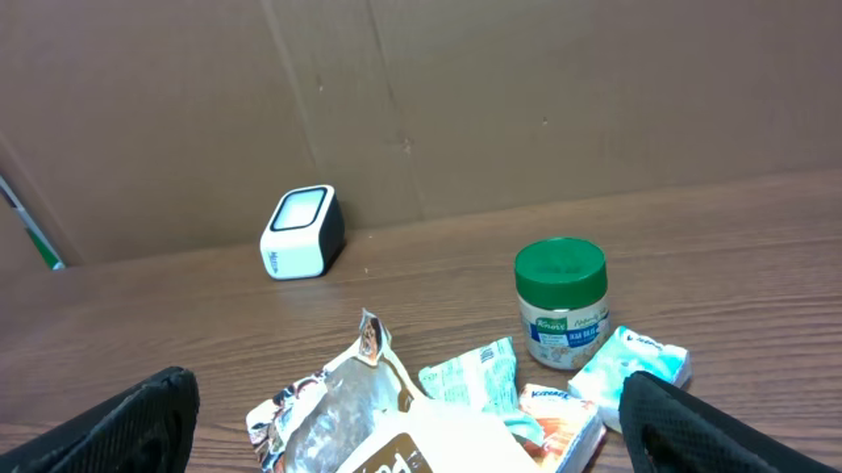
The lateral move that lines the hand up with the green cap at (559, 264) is ten centimetres to the right.
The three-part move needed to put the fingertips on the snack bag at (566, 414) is nine centimetres to the right, fourteen centimetres down and twelve centimetres forward.
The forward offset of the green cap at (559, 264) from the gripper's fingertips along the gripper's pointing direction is twenty-one centimetres.
